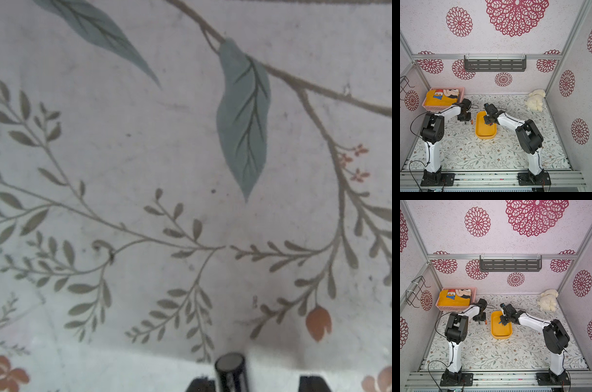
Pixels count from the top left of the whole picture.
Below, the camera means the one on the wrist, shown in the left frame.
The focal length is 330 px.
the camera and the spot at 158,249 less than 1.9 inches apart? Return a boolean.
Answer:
False
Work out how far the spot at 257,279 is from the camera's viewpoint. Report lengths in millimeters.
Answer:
100 millimeters
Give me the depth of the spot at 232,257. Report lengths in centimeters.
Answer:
10 centimeters
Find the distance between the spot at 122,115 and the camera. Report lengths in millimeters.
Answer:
105 millimeters
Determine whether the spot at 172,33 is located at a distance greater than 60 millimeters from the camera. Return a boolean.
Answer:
True
